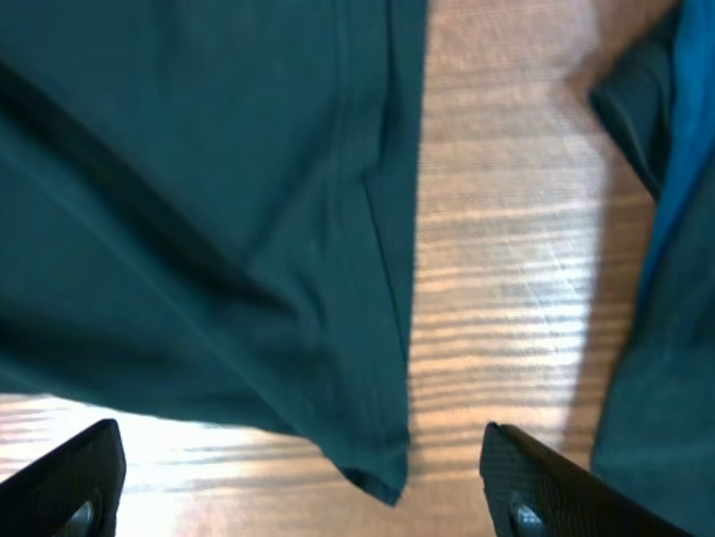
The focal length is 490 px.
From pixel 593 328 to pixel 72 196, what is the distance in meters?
0.25

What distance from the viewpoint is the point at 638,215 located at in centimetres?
21.5

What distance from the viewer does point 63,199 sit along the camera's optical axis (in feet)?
0.68

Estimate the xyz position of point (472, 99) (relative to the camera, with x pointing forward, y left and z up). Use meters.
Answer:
(0.196, -0.045, 0.067)

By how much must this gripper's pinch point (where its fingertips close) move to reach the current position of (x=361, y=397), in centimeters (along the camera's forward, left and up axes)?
(15.3, -1.0, -3.1)

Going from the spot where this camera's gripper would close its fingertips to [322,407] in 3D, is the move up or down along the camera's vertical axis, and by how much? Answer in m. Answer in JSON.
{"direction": "down", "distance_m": 0.037}

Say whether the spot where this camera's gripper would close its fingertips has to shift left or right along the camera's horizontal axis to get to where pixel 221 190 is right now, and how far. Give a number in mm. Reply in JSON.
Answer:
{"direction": "left", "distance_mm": 51}

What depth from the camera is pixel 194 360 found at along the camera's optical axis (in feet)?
0.78

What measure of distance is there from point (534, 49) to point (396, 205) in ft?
0.26

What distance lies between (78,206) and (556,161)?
0.21 m

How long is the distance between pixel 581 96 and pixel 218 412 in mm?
223

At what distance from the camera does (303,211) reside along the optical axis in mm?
211

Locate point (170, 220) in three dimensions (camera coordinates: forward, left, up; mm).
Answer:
(212, 85, 22)

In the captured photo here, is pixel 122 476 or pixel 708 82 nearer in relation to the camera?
pixel 122 476

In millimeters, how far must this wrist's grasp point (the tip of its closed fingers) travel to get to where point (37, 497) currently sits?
48

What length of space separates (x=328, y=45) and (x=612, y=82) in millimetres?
105

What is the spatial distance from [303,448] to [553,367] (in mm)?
135

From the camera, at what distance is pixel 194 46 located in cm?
18.6

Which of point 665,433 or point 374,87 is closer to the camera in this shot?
point 374,87

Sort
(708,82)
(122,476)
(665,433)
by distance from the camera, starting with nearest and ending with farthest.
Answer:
(122,476) < (708,82) < (665,433)

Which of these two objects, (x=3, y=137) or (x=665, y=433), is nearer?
(x=3, y=137)

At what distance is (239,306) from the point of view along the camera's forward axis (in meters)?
0.23

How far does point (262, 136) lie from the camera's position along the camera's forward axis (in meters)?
0.20

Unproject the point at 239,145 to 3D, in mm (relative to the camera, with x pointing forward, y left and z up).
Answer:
(200, 50, 52)

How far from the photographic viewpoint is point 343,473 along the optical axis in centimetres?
26.7

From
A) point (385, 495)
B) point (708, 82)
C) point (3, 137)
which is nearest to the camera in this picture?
point (708, 82)

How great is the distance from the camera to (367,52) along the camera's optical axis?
0.617 feet
